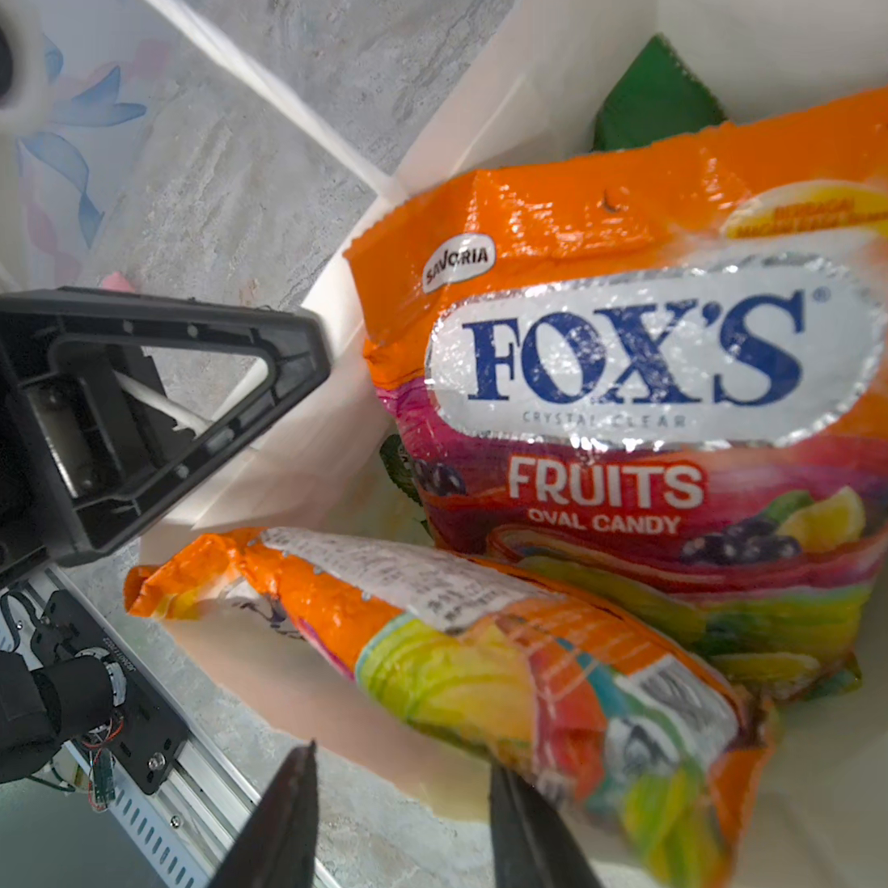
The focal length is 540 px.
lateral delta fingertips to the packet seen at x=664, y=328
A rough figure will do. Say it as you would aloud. right: six centimetres
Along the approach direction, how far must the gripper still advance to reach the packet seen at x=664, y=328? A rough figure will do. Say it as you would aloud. five centimetres
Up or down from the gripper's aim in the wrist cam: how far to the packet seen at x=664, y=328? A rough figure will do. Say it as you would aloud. up: six centimetres
